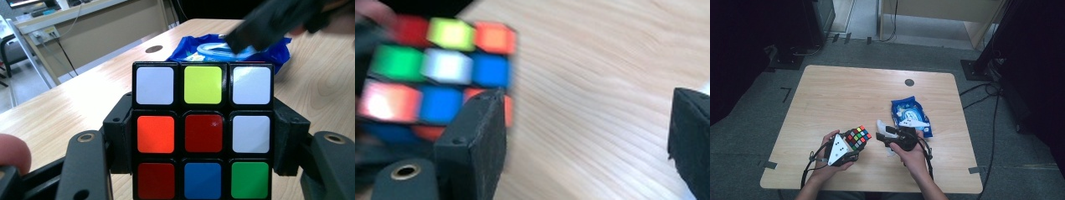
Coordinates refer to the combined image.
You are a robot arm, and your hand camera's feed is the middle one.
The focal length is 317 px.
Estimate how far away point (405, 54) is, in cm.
13.3
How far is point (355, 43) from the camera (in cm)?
17.4
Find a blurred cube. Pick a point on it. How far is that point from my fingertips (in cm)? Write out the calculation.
Where the fingertips would meet: at (587, 110), depth ≈ 11.2 cm
Blurred cube: at (440, 82), depth ≈ 13.0 cm
Ahead = object depth − fingertip depth = 13.0 − 11.2 = 1.8 cm
Right of the fingertips ≈ -5.9 cm
Down from the fingertips ≈ -1.0 cm
Distance = √(ahead² + right² + down²) = √(1.8² + (-5.9)² + (-1.0)²) = 6.2 cm
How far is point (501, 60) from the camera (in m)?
0.14
